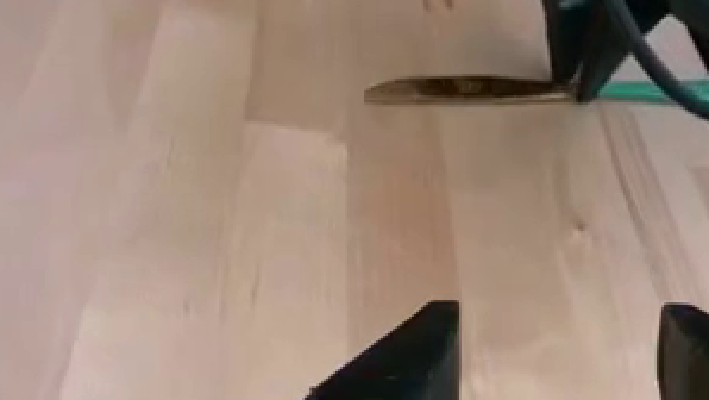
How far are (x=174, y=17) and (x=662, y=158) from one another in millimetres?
265

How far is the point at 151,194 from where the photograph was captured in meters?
0.33

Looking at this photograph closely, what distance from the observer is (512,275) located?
32.8 cm

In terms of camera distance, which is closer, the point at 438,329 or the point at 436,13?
the point at 438,329

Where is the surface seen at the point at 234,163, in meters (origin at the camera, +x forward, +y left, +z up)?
(0.345, 0.050, 0.016)

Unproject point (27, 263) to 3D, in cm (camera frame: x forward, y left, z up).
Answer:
(29.7, 11.6, -2.3)

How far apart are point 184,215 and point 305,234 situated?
0.159ft

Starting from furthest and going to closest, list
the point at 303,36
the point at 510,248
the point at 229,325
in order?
the point at 303,36
the point at 510,248
the point at 229,325

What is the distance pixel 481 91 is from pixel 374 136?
0.243 ft

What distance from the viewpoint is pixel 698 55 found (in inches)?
18.76

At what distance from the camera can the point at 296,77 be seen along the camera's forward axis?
1.280ft

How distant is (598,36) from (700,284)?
0.438 ft

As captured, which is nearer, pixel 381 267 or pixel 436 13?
pixel 381 267

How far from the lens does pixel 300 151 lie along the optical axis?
1.169ft

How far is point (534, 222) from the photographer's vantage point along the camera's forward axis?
1.151ft

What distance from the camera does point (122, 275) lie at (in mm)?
300

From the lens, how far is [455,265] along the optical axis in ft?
1.07

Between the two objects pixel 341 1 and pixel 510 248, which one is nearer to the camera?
pixel 510 248

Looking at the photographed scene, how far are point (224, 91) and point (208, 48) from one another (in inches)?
1.28

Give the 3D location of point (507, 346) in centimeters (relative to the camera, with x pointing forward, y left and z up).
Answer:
(30.3, -6.2, -5.9)

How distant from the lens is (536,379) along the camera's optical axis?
0.29m

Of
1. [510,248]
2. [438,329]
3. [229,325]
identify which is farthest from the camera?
[510,248]

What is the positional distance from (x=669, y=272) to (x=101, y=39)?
29.0cm
